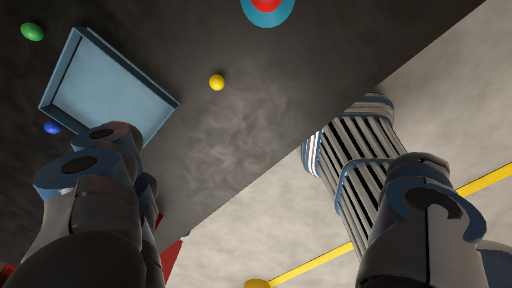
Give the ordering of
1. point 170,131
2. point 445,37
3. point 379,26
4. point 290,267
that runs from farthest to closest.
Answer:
point 290,267, point 445,37, point 170,131, point 379,26

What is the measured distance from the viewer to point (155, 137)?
54.1cm

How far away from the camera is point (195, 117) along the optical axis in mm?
507

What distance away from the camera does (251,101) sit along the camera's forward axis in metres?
0.478

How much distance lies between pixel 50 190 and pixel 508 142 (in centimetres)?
209.1

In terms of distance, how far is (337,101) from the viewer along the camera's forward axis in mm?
465

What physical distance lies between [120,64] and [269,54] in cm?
29.0

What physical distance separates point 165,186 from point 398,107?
134.5 cm

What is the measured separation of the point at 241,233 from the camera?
1964 millimetres

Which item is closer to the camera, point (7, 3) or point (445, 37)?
point (7, 3)

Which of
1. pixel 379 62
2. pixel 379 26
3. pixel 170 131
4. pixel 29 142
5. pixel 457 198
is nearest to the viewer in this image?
pixel 457 198

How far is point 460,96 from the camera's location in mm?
1241

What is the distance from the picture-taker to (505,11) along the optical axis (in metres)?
1.033

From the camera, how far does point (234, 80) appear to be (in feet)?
1.501

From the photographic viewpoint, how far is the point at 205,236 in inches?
79.54

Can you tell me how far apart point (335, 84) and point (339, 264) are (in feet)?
7.160

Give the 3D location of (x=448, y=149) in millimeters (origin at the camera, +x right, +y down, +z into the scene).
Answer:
(1253, 36, 1410)

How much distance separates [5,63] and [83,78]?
0.568 feet

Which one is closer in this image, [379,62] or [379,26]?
[379,26]

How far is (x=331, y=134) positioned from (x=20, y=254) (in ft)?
4.565

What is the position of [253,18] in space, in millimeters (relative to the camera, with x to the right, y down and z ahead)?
(-3, -158, 273)

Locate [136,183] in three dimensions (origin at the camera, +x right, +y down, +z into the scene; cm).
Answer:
(-6.1, 2.0, 11.0)

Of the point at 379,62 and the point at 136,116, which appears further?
the point at 136,116
